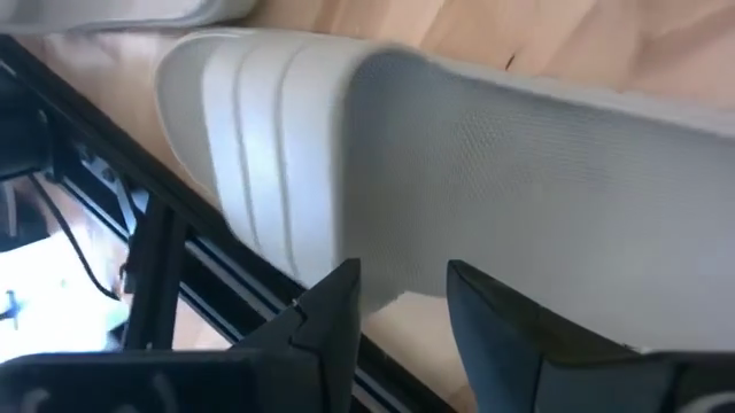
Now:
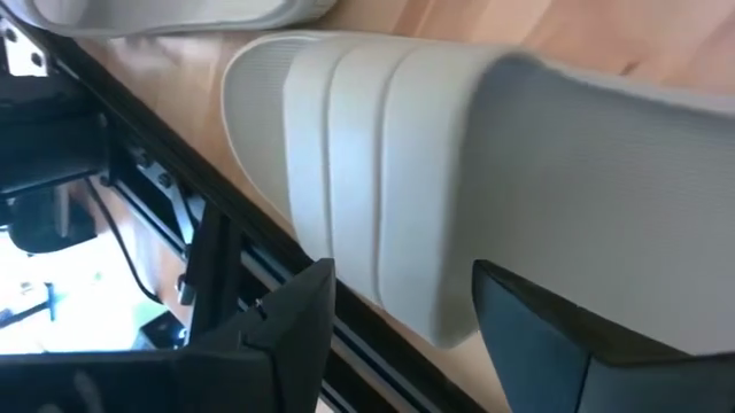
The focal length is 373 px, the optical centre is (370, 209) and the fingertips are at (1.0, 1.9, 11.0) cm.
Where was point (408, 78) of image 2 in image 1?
[298, 73]
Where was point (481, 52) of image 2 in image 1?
[359, 47]
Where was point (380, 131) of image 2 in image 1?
[279, 121]
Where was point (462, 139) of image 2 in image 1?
[343, 131]
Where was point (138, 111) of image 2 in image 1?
[80, 107]
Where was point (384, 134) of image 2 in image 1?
[282, 124]
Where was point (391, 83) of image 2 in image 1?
[285, 79]
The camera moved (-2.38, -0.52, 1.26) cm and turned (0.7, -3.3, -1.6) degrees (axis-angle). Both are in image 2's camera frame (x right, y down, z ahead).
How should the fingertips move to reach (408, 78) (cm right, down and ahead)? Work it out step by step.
In image 1: (298, 73)
Lens distortion: small
Without the rotation = (298, 73) rotated by (-0.7, 3.3, 1.6) degrees = (324, 78)
Disparity in x = 324 - 408 = -84 px
Pixels from centre = 324 - 370 = -46 px
Depth = (focal length * move right - pixels from centre * move ahead) / disparity = (373 * (-2.38) - (-46) * 1.26) / (-84) = (-887.74 - (-57.96)) / (-84) = -829.78 / (-84) = 9.9 cm
Right of the camera = (x - centre x) * depth / focal length = (408 - 370) * 9.9 / 373 = 1.0 cm
Down from the camera = (y - centre y) * depth / focal length = (78 - 209) * 9.9 / 373 = -3.5 cm
From the fingertips = (right, down, depth) - fingertips = (1.0, -3.5, 9.9) - (1.0, 1.9, 11.0) = (0.0, -5.4, -1.1) cm
Between the fingers? no
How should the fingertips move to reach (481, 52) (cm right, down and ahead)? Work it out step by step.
In image 1: (359, 47)
Lens distortion: small
Without the rotation = (359, 47) rotated by (-0.7, 3.3, 1.6) degrees = (385, 52)
Disparity in x = 385 - 481 = -96 px
Pixels from centre = 385 - 370 = 15 px
Depth = (focal length * move right - pixels from centre * move ahead) / disparity = (373 * (-2.38) - 15 * 1.26) / (-96) = (-887.74 - 18.9) / (-96) = -906.64 / (-96) = 9.4 cm
Right of the camera = (x - centre x) * depth / focal length = (481 - 370) * 9.4 / 373 = 2.8 cm
Down from the camera = (y - centre y) * depth / focal length = (52 - 209) * 9.4 / 373 = -4.0 cm
From the fingertips = (right, down, depth) - fingertips = (2.8, -4.0, 9.4) - (1.0, 1.9, 11.0) = (1.8, -5.9, -1.6) cm
Between the fingers? no
